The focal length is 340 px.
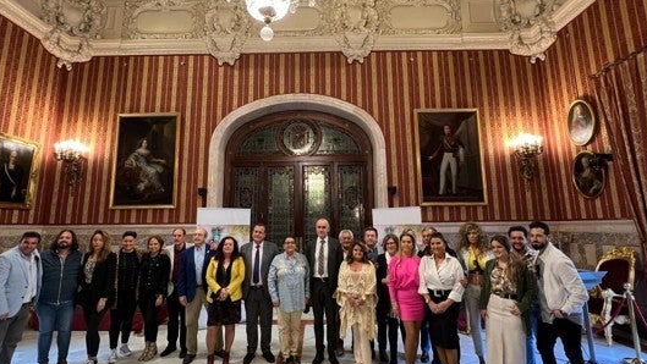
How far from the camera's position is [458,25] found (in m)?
7.53

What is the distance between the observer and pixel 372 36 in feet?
24.1

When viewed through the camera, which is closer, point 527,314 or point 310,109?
point 527,314

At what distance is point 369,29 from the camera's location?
737cm

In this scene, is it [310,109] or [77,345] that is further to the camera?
[310,109]

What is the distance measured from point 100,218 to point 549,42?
380 inches

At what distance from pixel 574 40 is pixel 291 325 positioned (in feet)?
22.7

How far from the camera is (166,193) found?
683cm

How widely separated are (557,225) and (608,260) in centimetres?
161

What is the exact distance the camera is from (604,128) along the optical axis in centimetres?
561

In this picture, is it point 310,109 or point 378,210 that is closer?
point 378,210

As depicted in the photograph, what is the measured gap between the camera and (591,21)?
19.5ft

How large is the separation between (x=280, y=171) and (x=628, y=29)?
6.40m

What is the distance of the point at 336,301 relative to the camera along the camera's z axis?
4181 mm

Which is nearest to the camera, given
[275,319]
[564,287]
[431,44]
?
[564,287]

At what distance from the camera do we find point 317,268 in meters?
4.38

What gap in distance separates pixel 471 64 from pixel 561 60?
1.59 meters

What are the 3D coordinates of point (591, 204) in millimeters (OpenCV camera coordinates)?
(4528, 376, 5984)

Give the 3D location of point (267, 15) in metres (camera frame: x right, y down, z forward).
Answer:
(-0.60, -1.77, 3.53)

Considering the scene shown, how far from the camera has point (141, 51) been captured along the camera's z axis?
7.24 metres

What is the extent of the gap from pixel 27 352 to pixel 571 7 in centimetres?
1028

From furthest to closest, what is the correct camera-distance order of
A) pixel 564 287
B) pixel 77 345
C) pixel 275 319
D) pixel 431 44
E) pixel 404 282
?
pixel 431 44, pixel 275 319, pixel 77 345, pixel 404 282, pixel 564 287

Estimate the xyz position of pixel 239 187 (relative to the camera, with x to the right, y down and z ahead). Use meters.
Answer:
(-1.89, 0.12, 7.52)
